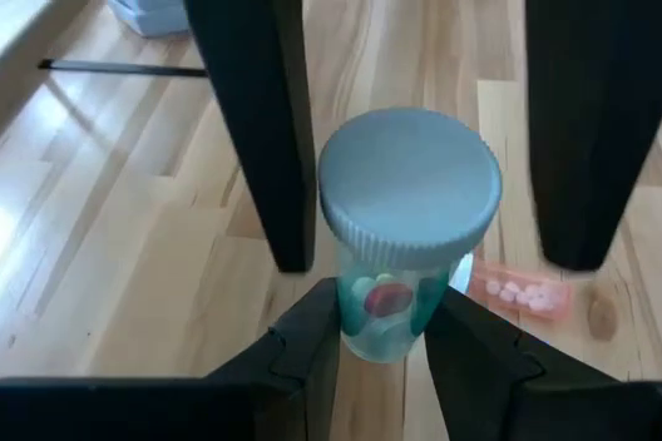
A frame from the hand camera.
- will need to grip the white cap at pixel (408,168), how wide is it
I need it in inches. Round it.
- ~1 inch
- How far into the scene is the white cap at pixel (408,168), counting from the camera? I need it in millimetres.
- ~67 millimetres
